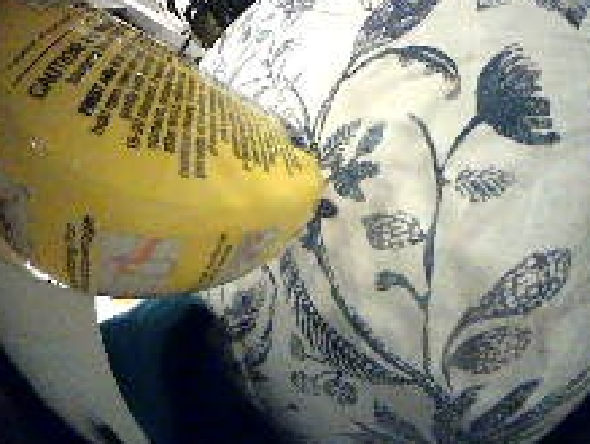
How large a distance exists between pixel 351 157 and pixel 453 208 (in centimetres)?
4.5

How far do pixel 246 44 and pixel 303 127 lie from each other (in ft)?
0.592

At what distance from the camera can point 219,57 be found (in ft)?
0.777

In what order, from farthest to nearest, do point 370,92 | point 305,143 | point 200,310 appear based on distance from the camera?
1. point 200,310
2. point 305,143
3. point 370,92

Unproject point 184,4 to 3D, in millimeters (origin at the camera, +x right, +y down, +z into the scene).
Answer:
(-968, -1575, 856)

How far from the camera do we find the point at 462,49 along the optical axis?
0.043 m

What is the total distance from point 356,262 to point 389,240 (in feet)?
0.051

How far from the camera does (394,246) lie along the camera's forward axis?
69mm

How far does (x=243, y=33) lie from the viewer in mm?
189

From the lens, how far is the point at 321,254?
90 mm

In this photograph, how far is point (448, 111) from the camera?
5.2 centimetres

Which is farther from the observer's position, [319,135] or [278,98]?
[278,98]

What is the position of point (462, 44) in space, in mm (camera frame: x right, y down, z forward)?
(67, -63, 42)

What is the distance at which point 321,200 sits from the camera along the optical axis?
0.091 meters

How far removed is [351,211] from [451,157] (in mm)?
42

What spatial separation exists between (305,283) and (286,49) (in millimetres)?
160

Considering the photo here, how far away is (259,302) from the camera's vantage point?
0.118 metres

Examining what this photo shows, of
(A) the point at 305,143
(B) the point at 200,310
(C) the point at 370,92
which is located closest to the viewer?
(C) the point at 370,92

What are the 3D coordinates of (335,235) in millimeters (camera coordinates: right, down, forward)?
(17, 6, 86)

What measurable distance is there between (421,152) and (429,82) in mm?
30

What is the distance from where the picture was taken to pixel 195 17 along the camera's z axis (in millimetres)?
958

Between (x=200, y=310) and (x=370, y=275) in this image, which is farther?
(x=200, y=310)
